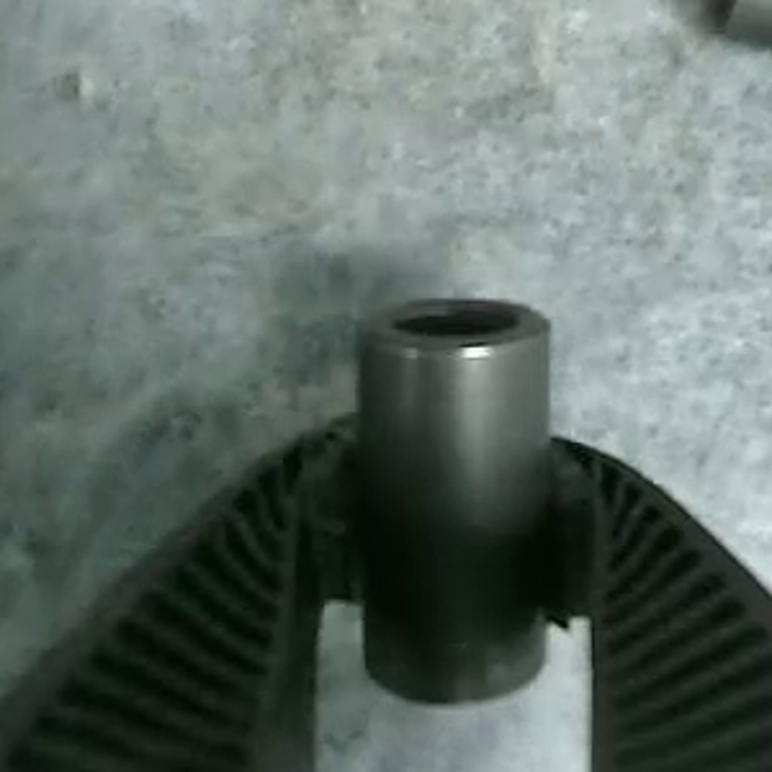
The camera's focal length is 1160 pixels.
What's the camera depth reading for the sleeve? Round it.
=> 4 in
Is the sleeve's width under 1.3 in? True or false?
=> True
